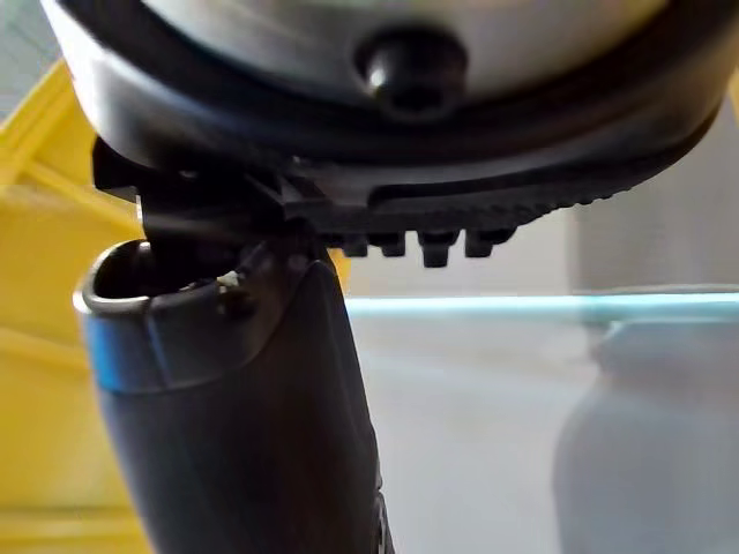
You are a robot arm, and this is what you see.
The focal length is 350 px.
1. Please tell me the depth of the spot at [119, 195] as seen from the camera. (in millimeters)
70mm.
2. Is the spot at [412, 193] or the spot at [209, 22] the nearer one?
The spot at [209, 22].
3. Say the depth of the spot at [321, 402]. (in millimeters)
65mm.
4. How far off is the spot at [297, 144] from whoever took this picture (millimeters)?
62mm.
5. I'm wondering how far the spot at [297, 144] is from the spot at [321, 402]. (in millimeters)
47mm.
